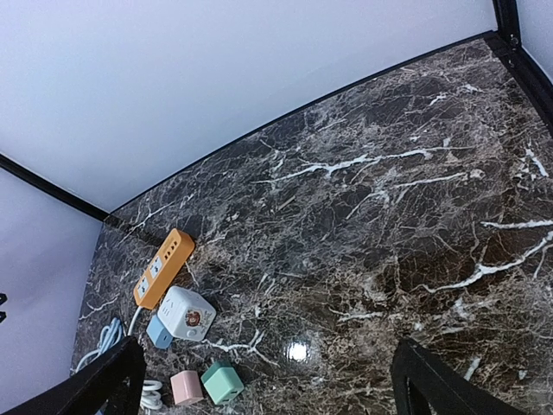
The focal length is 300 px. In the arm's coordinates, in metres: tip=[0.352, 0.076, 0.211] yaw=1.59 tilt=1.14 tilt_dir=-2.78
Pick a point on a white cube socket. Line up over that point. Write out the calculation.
White cube socket: at (187, 316)
Spot straight below the gripper: (402, 360)
Error right in the image: about -0.253 m
Error up in the image: about 0.073 m
Image right, in the arm's axes = (cos(yaw), sin(yaw)) = (cos(1.59), sin(1.59)) = (-0.019, 1.000)
Image up, in the arm's axes = (-sin(yaw), cos(yaw)) = (-1.000, -0.019)
Move = error right * image right + error up * image up = -0.253 * (-0.019, 1.000) + 0.073 * (-1.000, -0.019) = (-0.068, -0.254) m
Target = tip + move = (0.352, 0.076) + (-0.068, -0.254) = (0.284, -0.178) m
Length of the move = sqrt((-0.068)^2 + (-0.254)^2) = 0.263 m
Lined up before moving (within 0.02 m)? 0.263 >= 0.02, so no
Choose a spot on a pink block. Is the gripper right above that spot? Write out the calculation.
Pink block: at (185, 382)
Spot straight below the gripper: (402, 360)
Error right in the image: about -0.277 m
Error up in the image: about -0.017 m
Image right, in the arm's axes = (cos(yaw), sin(yaw)) = (cos(1.59), sin(1.59)) = (-0.019, 1.000)
Image up, in the arm's axes = (-sin(yaw), cos(yaw)) = (-1.000, -0.019)
Move = error right * image right + error up * image up = -0.277 * (-0.019, 1.000) + (-0.017) * (-1.000, -0.019) = (0.022, -0.277) m
Target = tip + move = (0.352, 0.076) + (0.022, -0.277) = (0.374, -0.201) m
Length of the move = sqrt(0.022^2 + (-0.277)^2) = 0.278 m
Lined up (within 0.02 m)? 0.278 >= 0.02, so no
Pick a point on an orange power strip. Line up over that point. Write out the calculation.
Orange power strip: at (177, 246)
Spot straight below the gripper: (402, 360)
Error right in the image: about -0.322 m
Error up in the image: about 0.202 m
Image right, in the arm's axes = (cos(yaw), sin(yaw)) = (cos(1.59), sin(1.59)) = (-0.019, 1.000)
Image up, in the arm's axes = (-sin(yaw), cos(yaw)) = (-1.000, -0.019)
Move = error right * image right + error up * image up = -0.322 * (-0.019, 1.000) + 0.202 * (-1.000, -0.019) = (-0.196, -0.326) m
Target = tip + move = (0.352, 0.076) + (-0.196, -0.326) = (0.156, -0.250) m
Length of the move = sqrt((-0.196)^2 + (-0.326)^2) = 0.380 m
Lined up before moving (within 0.02 m)? 0.380 >= 0.02, so no
